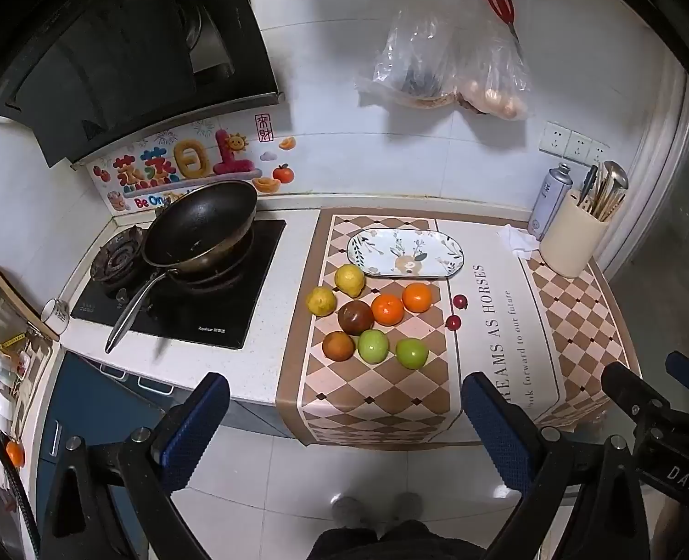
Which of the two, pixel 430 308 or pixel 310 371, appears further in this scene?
pixel 430 308

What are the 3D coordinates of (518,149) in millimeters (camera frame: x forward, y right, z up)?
(585, 459, 352)

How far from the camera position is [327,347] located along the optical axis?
1.559ft

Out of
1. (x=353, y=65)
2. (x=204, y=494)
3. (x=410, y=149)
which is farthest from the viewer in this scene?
(x=204, y=494)

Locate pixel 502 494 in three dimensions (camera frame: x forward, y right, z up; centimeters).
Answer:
(81.3, 69.5, -92.7)

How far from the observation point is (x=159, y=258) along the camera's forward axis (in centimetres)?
56.7

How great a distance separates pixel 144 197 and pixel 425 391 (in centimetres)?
105.1

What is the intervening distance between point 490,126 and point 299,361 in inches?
27.52

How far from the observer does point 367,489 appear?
35.94 inches

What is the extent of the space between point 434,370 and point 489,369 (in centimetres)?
11.3

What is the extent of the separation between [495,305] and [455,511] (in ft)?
3.081

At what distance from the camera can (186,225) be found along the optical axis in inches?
26.12

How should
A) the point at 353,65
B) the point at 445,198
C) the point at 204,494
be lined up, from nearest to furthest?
1. the point at 353,65
2. the point at 445,198
3. the point at 204,494

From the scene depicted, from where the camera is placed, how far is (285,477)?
95.8cm

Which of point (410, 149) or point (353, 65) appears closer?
point (353, 65)

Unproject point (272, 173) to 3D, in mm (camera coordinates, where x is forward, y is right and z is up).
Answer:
(737, -201, 300)

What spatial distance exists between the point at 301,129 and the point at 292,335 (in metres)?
0.495

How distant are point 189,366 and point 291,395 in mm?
230

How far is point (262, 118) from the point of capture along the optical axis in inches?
23.84

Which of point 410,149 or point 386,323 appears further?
point 410,149

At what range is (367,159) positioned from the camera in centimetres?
68.7

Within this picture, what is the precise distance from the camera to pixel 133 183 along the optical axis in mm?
746

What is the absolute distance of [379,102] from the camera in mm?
560
